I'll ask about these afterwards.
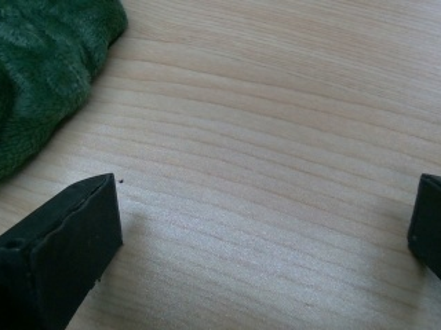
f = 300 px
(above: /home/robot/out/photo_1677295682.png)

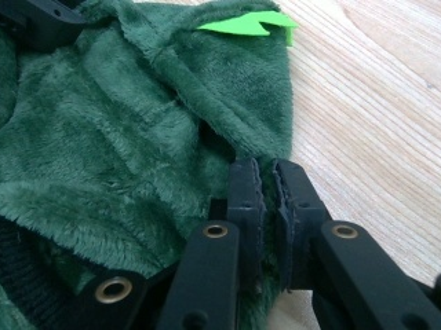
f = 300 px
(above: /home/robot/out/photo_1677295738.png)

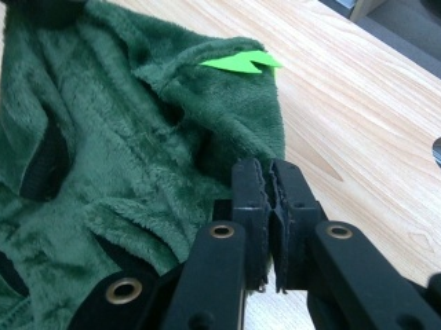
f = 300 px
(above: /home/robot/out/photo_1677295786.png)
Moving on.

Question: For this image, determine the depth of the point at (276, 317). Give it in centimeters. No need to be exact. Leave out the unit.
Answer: 19

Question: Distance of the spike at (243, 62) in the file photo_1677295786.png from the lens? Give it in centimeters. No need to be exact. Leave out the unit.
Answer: 12

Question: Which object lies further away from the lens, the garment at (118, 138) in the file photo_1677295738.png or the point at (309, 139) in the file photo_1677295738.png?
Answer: point at (309, 139) in the file photo_1677295738.png

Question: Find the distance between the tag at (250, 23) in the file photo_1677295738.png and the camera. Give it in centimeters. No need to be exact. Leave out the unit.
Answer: 10

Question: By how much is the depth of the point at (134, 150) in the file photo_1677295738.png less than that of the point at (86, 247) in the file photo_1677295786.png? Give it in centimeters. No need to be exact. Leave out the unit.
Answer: 4

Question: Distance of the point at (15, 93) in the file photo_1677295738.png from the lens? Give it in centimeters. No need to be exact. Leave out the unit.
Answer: 11

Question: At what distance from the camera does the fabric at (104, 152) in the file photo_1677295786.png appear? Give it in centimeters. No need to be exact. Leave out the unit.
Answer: 12

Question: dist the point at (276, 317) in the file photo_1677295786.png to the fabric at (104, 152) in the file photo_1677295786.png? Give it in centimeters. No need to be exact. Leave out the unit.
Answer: 15

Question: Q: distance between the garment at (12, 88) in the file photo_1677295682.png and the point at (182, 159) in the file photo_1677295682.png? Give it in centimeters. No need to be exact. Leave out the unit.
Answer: 6

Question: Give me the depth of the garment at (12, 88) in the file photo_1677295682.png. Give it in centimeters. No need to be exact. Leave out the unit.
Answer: 11

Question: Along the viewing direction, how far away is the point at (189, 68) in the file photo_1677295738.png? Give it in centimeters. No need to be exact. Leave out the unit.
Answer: 10

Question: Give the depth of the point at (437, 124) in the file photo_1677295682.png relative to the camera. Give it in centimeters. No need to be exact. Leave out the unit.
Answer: 11

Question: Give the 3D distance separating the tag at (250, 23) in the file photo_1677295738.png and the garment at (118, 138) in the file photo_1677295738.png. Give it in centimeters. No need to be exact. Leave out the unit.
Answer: 6

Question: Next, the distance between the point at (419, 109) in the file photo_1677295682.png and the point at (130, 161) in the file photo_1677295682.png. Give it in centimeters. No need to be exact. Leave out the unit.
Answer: 11

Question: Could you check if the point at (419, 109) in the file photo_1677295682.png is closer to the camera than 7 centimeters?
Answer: no

